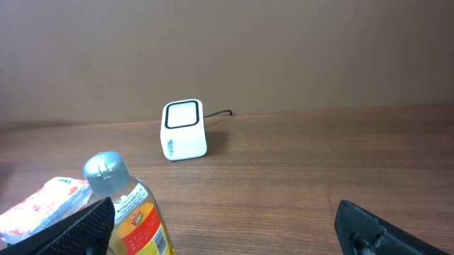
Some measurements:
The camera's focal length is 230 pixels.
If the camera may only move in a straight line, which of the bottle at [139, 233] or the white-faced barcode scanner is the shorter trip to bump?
The bottle.
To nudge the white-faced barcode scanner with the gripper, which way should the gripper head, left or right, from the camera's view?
Left.
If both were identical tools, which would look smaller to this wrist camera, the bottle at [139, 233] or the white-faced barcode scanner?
The white-faced barcode scanner.
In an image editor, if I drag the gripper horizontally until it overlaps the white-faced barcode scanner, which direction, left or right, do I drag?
Left.
